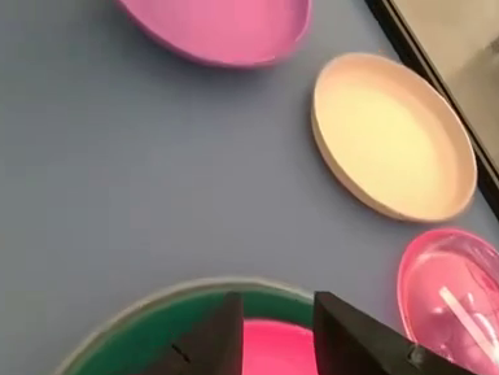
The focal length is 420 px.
How far ahead, along the approach direction, is the small green plate at 119,349 from the gripper fingers? Measure in inches. Digits only. -> 4.0
How far ahead, along the approach direction, is the hot pink plate at 471,317 from the gripper fingers? Measure in inches. Digits only. -> 8.3
End effector frame, image vertical: up or down toward the hot pink plate at 471,317? -> down
tell me up or down in the wrist image to point at the small green plate at 119,349 -> down
Tell me the sideways distance I'd have to cover to line up with the hot pink plate at 471,317. Measure in inches. Digits only. Use signs: + is right. -> 7.4
By how much, and which way, is the small green plate at 119,349 off to the side of the gripper? Measure in inches. Digits only. Count right as positive. -> -3.0
